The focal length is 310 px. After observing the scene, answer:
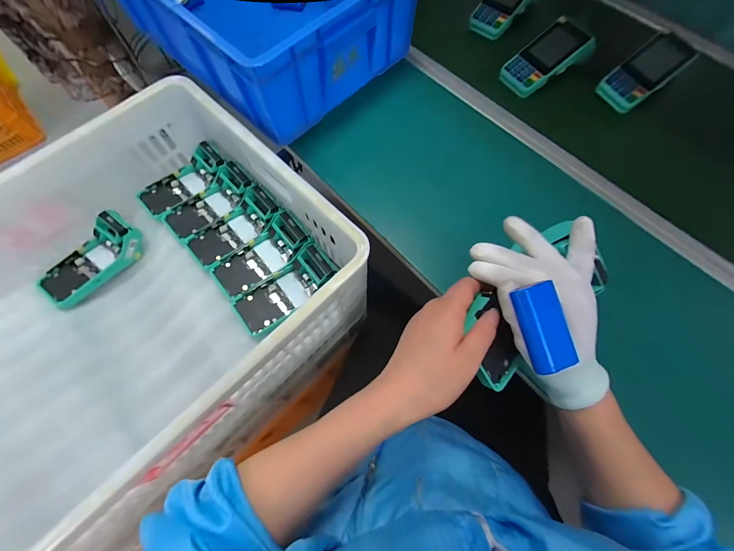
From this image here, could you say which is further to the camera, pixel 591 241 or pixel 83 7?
pixel 83 7

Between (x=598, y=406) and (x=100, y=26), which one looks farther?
(x=100, y=26)

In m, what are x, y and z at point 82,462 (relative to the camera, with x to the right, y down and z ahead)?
(-0.409, 0.269, 0.452)

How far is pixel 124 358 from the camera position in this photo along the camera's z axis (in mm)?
517

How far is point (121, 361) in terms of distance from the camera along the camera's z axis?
0.515m

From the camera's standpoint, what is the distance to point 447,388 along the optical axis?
9.25 inches

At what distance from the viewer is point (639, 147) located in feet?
2.163

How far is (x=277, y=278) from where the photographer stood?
55.0 centimetres

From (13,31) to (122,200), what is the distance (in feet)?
3.570

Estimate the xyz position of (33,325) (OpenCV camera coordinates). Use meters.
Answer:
(-0.551, 0.083, 0.518)

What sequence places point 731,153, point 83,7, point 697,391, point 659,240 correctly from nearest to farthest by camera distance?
point 731,153, point 659,240, point 697,391, point 83,7

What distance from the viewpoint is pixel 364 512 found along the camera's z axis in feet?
1.039

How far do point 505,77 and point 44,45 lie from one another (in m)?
1.520

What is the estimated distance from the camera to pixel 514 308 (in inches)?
9.69

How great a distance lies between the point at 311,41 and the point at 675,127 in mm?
640

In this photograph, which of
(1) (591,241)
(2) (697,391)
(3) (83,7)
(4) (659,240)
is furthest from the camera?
(3) (83,7)

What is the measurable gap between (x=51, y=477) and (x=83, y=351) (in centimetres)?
17.8

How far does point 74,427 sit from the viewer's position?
0.473 meters

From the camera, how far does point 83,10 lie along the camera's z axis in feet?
3.444

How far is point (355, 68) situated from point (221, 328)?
0.495 metres

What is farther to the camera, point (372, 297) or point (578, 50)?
point (372, 297)

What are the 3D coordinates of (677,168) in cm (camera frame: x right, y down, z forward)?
(52.6, -18.2, 53.1)

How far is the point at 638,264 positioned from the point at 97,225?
0.952 meters
